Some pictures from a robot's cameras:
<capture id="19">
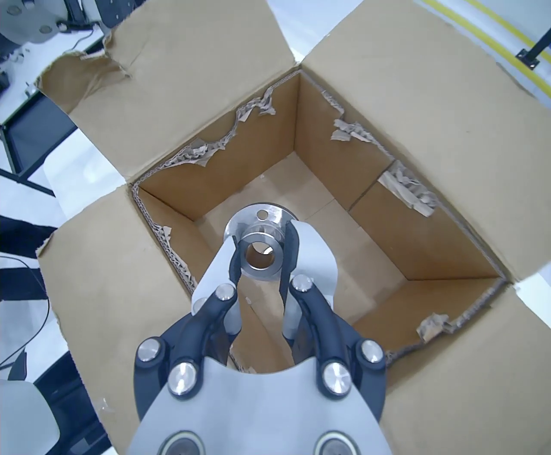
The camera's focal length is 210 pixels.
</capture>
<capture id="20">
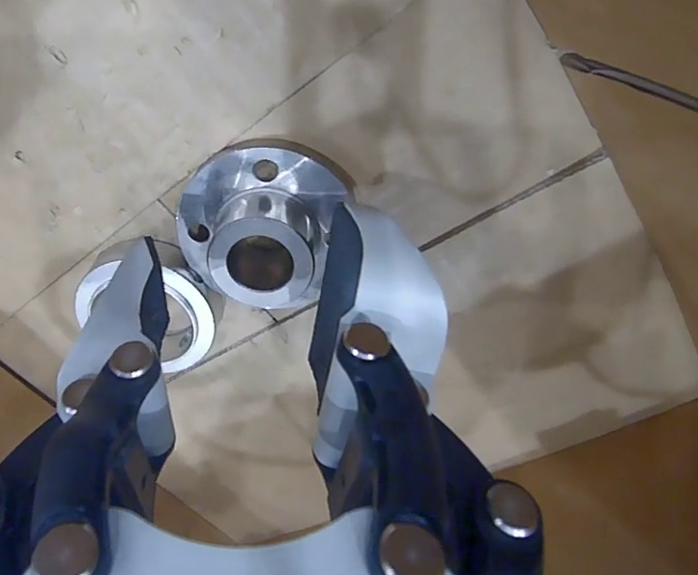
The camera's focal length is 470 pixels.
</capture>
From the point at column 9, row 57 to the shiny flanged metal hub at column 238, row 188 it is 0.074 m.
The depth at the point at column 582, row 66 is 0.108 m.
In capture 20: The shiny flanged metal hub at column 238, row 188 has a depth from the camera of 0.131 m.
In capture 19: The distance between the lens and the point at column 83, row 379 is 0.164 m.
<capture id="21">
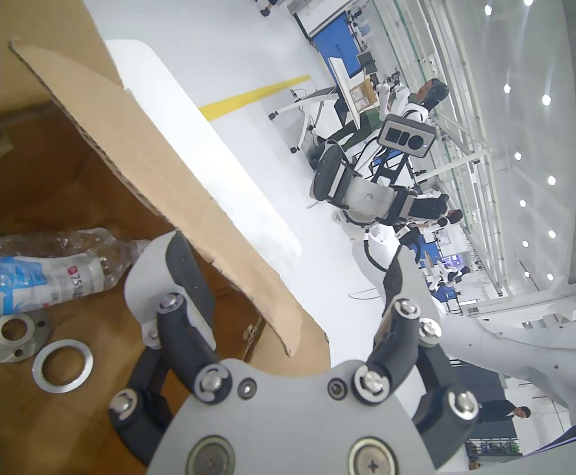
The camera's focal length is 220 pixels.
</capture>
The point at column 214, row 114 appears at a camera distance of 1.516 m.
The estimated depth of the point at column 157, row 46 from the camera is 1.248 m.
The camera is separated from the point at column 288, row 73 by 3.043 m.
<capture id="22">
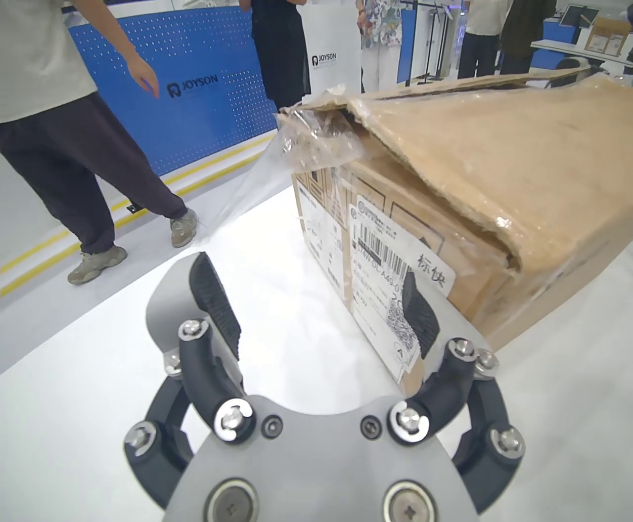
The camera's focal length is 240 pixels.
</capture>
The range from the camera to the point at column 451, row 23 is 3.569 m.
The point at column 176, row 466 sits 0.061 m from the camera.
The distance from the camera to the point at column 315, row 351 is 0.226 m.
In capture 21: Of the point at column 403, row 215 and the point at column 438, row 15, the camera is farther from the point at column 438, row 15.
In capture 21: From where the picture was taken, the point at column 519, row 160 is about 4.446 m away.
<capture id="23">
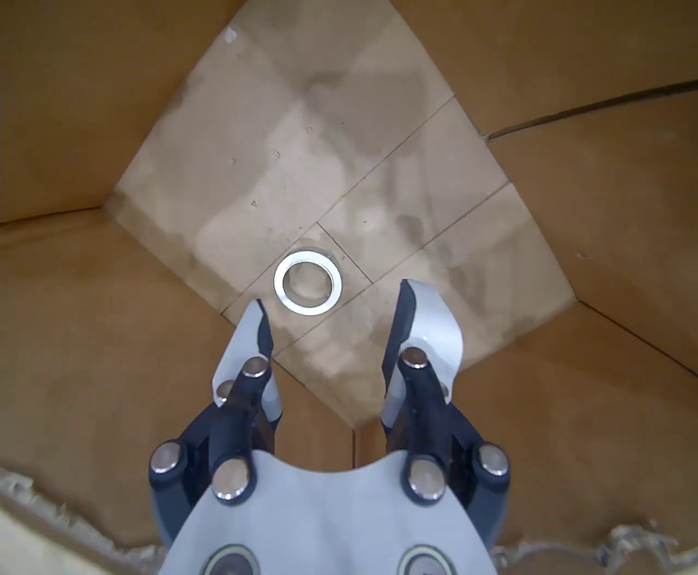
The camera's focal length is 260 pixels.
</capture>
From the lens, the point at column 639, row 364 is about 0.142 m away.
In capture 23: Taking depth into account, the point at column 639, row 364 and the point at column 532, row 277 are 0.080 m apart.
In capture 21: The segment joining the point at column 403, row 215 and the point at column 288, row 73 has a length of 3.679 m.
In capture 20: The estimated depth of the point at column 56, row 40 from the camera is 0.106 m.
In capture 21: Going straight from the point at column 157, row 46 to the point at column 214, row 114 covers 0.494 m.
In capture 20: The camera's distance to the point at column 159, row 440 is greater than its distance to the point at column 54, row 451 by 0.022 m.
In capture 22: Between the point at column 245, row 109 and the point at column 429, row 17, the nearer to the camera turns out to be the point at column 245, row 109.
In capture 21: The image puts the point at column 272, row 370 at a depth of 0.203 m.
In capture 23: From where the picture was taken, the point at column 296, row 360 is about 0.233 m away.
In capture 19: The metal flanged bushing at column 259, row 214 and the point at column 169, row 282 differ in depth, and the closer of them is the metal flanged bushing at column 259, row 214.
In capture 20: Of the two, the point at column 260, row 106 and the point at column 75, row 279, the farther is the point at column 75, row 279.
